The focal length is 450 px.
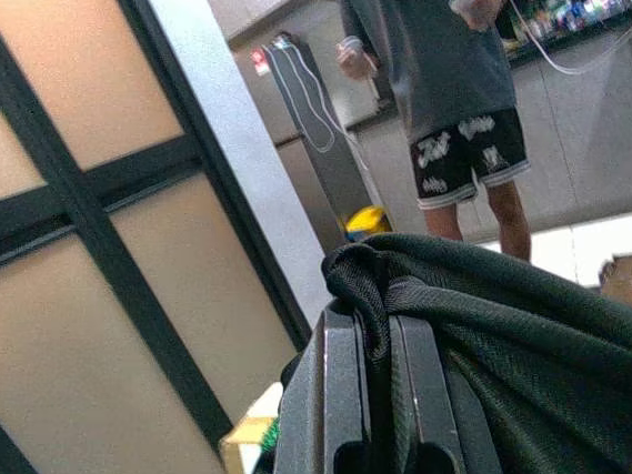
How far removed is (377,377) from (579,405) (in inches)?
1.41

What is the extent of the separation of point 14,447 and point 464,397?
0.892 metres

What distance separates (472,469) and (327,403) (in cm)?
2.3

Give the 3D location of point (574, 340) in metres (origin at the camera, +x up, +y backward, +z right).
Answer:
(-0.019, -0.081, 0.047)

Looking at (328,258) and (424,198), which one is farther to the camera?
(424,198)

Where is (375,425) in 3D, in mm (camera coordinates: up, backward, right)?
(-32, -75, 10)

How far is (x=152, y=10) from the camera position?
1.074 metres

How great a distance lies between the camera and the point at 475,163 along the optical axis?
4.123ft

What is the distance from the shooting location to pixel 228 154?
1.214 m

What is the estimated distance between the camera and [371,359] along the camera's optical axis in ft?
0.272

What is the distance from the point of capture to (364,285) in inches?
3.73

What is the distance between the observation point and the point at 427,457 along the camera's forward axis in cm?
6.8

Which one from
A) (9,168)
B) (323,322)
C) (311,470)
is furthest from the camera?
(9,168)

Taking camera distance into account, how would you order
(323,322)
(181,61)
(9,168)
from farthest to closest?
(181,61) → (9,168) → (323,322)

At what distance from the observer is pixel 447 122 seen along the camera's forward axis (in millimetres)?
1237

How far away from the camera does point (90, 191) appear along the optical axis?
0.907m

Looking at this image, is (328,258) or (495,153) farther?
(495,153)

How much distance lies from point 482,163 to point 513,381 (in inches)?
49.63

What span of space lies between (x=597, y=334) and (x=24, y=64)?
3.419ft

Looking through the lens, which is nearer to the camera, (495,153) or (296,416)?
(296,416)

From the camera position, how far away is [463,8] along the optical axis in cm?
114.7

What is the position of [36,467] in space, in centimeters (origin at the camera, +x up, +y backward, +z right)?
(-38.8, -75.0, -47.0)

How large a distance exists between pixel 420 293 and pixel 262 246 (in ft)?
3.794
